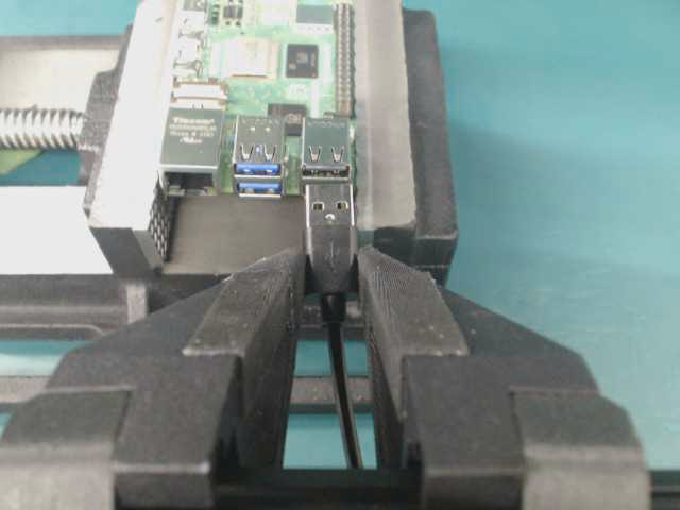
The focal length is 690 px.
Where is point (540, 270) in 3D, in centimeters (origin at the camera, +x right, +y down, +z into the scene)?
(7.6, 0.2, 25.9)

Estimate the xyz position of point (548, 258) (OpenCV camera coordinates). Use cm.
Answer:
(8.1, -0.2, 26.2)

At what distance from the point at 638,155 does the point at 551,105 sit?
0.04 metres

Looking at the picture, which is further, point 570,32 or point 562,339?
point 570,32

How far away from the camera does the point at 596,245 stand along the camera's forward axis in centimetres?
26.6

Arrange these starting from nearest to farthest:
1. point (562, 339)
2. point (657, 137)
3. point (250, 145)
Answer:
point (250, 145)
point (562, 339)
point (657, 137)

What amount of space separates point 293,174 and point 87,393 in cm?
13.9

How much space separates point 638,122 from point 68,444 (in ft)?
0.95

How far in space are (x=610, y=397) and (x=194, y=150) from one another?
0.514 feet

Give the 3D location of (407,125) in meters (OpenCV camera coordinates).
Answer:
(0.022, -0.044, 0.219)

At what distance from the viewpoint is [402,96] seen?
0.23m

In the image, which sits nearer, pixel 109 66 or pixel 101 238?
pixel 101 238

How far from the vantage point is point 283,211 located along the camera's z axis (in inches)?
9.02

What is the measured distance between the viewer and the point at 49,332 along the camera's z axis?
0.24 m

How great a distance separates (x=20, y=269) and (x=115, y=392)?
16.3cm

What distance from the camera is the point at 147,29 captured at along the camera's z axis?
246 mm

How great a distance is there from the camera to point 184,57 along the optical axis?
9.22 inches

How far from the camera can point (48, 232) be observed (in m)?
0.23

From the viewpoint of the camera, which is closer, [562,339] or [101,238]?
[101,238]

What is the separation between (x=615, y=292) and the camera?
0.26 metres

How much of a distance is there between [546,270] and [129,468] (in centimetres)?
21.6

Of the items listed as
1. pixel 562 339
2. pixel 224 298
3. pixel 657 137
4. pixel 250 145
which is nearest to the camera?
pixel 224 298

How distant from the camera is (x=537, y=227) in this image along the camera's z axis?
0.887 ft
